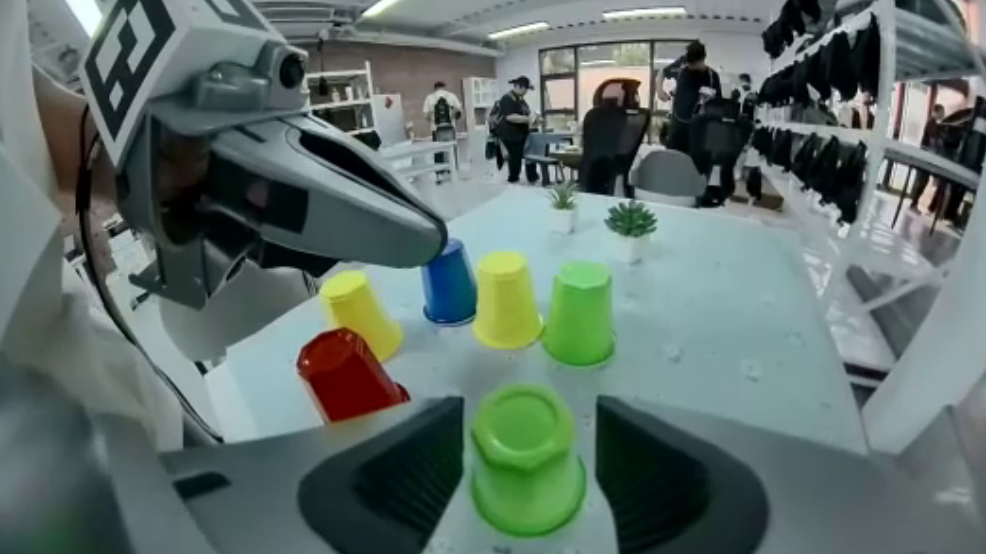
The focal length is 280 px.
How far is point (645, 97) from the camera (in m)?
4.688
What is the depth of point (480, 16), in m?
3.860
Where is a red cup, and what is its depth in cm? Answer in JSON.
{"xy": [342, 371], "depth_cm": 15.2}
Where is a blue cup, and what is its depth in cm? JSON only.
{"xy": [450, 297], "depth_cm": 29.2}
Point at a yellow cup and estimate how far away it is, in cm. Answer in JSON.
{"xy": [505, 322], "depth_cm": 25.7}
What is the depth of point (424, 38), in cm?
394.8
